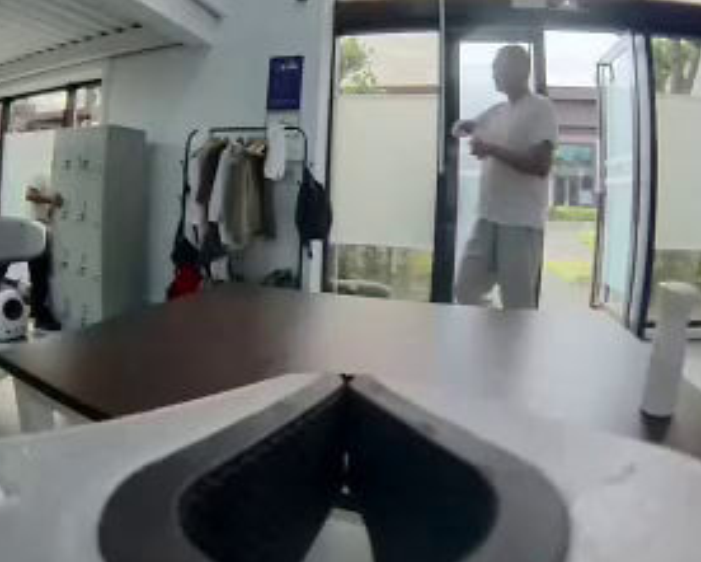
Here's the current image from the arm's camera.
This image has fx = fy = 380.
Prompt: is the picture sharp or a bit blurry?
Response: a bit blurry

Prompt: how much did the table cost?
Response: i can't tell the table's price from a photo.

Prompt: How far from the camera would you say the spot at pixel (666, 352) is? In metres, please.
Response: 0.47

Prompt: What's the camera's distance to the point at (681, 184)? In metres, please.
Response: 2.33

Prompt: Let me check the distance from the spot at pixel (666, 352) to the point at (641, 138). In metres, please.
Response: 2.74

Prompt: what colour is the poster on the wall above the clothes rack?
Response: dark blue

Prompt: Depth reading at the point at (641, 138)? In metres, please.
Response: 2.31

